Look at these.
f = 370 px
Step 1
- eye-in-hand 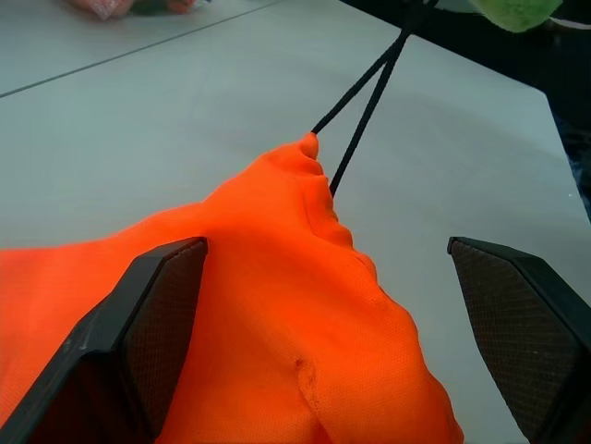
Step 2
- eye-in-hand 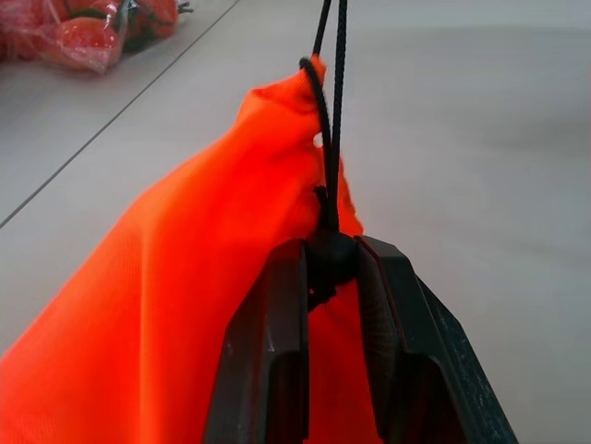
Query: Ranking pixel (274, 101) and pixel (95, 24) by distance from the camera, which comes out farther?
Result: Pixel (95, 24).
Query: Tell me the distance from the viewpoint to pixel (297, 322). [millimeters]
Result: ~65 millimetres.
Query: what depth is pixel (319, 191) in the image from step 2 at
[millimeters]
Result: ~107 millimetres.
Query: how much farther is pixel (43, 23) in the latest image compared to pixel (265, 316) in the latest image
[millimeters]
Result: ~217 millimetres.
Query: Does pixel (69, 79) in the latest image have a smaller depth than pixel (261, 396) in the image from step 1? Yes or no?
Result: No.
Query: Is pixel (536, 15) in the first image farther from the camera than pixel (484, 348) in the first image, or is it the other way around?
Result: Pixel (536, 15) in the first image.
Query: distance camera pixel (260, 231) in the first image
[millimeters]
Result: ~101 millimetres.
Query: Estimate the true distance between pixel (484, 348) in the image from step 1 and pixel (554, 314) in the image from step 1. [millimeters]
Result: ~27 millimetres.
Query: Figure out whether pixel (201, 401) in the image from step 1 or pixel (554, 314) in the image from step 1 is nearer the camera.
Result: Pixel (554, 314) in the image from step 1.
